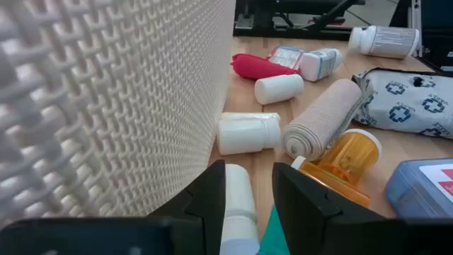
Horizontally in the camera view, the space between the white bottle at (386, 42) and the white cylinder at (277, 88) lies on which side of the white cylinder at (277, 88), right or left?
right
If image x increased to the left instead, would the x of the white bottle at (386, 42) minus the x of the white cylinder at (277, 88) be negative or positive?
negative
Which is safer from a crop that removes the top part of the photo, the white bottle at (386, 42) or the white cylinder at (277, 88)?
the white cylinder
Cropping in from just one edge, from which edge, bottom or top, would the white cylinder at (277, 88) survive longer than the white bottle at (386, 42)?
top
